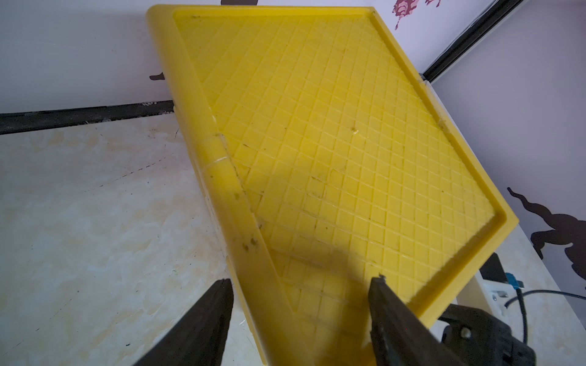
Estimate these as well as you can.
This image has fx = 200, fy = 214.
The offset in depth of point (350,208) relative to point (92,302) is -113 millimeters.
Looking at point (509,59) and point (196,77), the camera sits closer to point (196,77).
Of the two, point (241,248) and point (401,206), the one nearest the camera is point (241,248).
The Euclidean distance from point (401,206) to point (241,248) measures 92 millimeters.
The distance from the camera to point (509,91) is 535 millimeters.
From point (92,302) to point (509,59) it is 919 millimeters.
